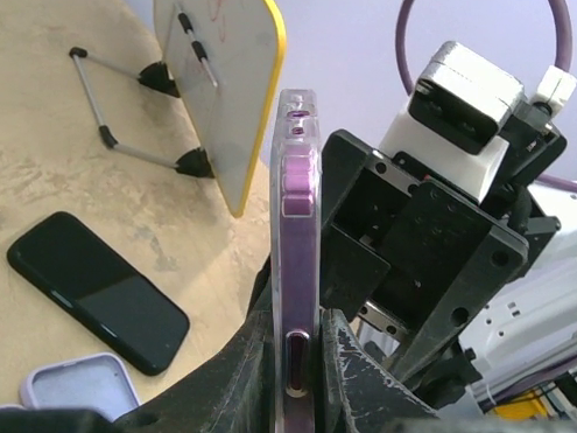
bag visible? Nope.
